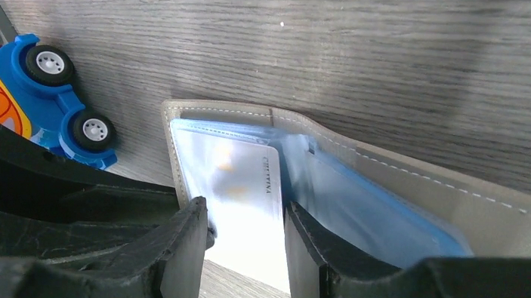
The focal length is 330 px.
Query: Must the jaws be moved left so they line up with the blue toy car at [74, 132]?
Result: Yes
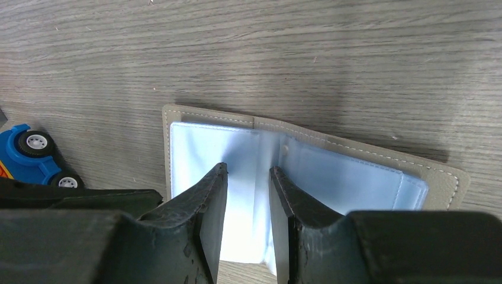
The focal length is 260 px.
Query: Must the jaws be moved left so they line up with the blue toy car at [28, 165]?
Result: Yes
